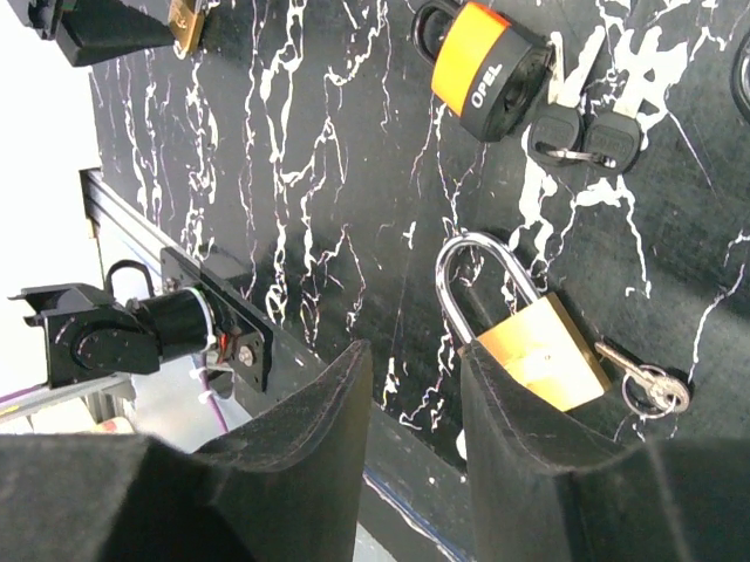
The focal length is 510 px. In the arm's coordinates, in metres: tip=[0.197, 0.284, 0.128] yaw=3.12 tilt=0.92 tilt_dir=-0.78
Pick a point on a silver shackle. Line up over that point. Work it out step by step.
Silver shackle: at (481, 240)
Spot straight below the gripper: (576, 271)
Gap right in the image ≈ -0.045 m
Gap up in the image ≈ 0.010 m
Image right, in the arm's axes = (cos(yaw), sin(yaw)) = (cos(3.12), sin(3.12)) = (-1.000, 0.022)
Image up, in the arm's axes = (-sin(yaw), cos(yaw)) = (-0.022, -1.000)
Move = gap right × image right + gap up × image up = -0.045 × (-1.000, 0.022) + 0.010 × (-0.022, -1.000) = (0.045, -0.011) m
New position = tip + move = (0.197, 0.284) + (0.045, -0.011) = (0.242, 0.273) m
Length of the move = √(0.045² + (-0.011)²) = 0.046 m
Already lined up (within 0.02 m)? 0.046 ≥ 0.02, so no
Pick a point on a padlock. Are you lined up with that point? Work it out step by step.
Padlock: at (536, 344)
Spot straight below the gripper: (576, 271)
Gap right in the image ≈ -0.009 m
Gap up in the image ≈ -0.034 m
Image right, in the arm's axes = (cos(yaw), sin(yaw)) = (cos(3.12), sin(3.12)) = (-1.000, 0.022)
Image up, in the arm's axes = (-sin(yaw), cos(yaw)) = (-0.022, -1.000)
Move = gap right × image right + gap up × image up = -0.009 × (-1.000, 0.022) + (-0.034) × (-0.022, -1.000) = (0.010, 0.034) m
New position = tip + move = (0.197, 0.284) + (0.010, 0.034) = (0.207, 0.318) m
Length of the move = √(0.010² + 0.034²) = 0.035 m
Lined up (within 0.02 m)? 0.035 ≥ 0.02, so no
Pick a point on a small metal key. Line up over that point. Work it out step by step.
Small metal key: at (667, 392)
Spot straight below the gripper: (576, 271)
Gap right in the image ≈ 0.046 m
Gap up in the image ≈ -0.045 m
Image right, in the arm's axes = (cos(yaw), sin(yaw)) = (cos(3.12), sin(3.12)) = (-1.000, 0.022)
Image up, in the arm's axes = (-sin(yaw), cos(yaw)) = (-0.022, -1.000)
Move = gap right × image right + gap up × image up = 0.046 × (-1.000, 0.022) + (-0.045) × (-0.022, -1.000) = (-0.045, 0.046) m
New position = tip + move = (0.197, 0.284) + (-0.045, 0.046) = (0.152, 0.330) m
Length of the move = √((-0.045)² + 0.046²) = 0.064 m
Already lined up (within 0.02 m)? 0.064 ≥ 0.02, so no
